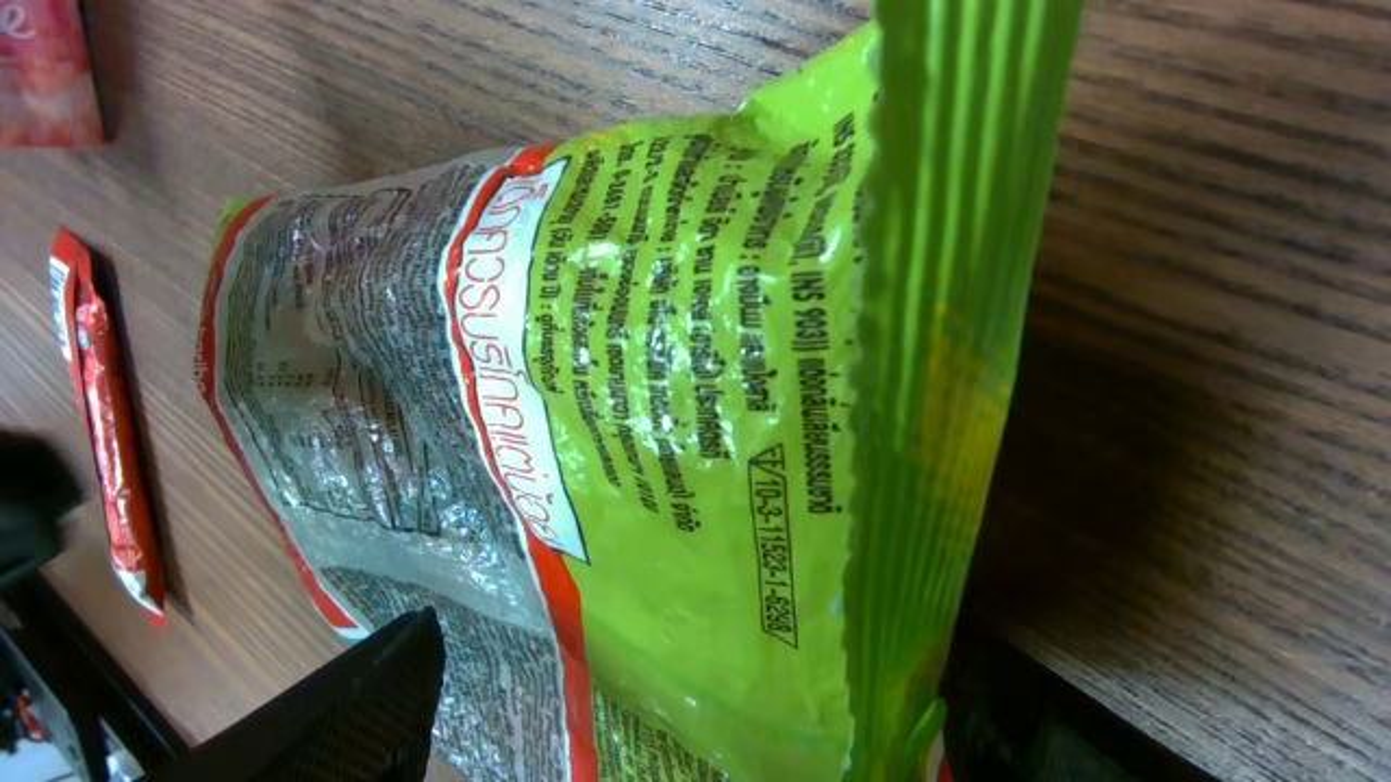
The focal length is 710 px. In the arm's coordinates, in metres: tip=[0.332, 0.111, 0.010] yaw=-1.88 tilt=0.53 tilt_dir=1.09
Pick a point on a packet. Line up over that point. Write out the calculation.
Packet: pixel (557, 361)
Going straight down, the gripper lands at: (687, 647)
Error right in the picture ≈ -0.006 m
Error up in the picture ≈ 0.043 m
Picture right, in the arm's axes = (cos(yaw), sin(yaw)) = (cos(-1.88), sin(-1.88)) = (-0.304, -0.953)
Picture up, in the arm's axes = (-sin(yaw), cos(yaw)) = (0.953, -0.304)
Move = error right × picture right + error up × picture up = -0.006 × (-0.304, -0.953) + 0.043 × (0.953, -0.304) = (0.043, -0.007) m
Target = tip + move = (0.332, 0.111) + (0.043, -0.007) = (0.375, 0.104) m
Length of the move = √(0.043² + (-0.007)²) = 0.044 m
Lined up to begin with (within 0.02 m)? 0.044 ≥ 0.02, so no
